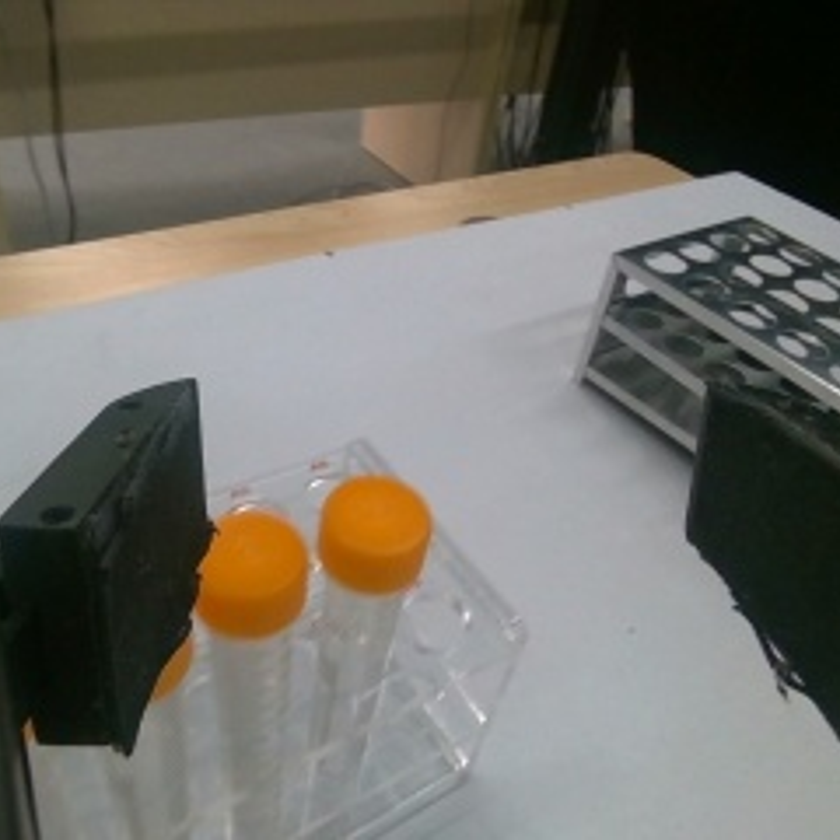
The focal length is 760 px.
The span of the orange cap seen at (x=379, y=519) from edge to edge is 2 centimeters.
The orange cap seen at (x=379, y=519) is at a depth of 14 centimeters.
